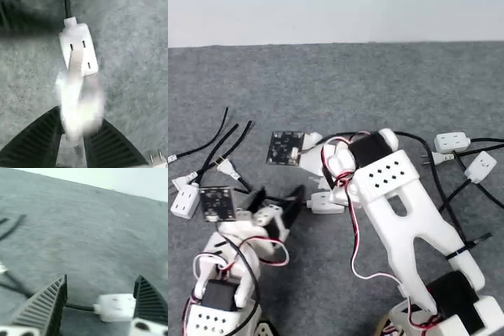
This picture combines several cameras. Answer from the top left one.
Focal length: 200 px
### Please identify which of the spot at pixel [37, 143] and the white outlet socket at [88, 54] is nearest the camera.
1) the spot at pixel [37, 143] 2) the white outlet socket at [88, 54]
1

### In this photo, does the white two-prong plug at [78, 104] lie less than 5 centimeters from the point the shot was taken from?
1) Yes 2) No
2

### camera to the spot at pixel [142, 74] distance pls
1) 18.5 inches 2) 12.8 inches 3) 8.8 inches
3

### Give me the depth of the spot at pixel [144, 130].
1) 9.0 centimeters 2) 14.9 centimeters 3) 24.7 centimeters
3

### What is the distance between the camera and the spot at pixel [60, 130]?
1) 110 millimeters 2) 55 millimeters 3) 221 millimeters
1

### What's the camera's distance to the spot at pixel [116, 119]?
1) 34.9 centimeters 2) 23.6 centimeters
2

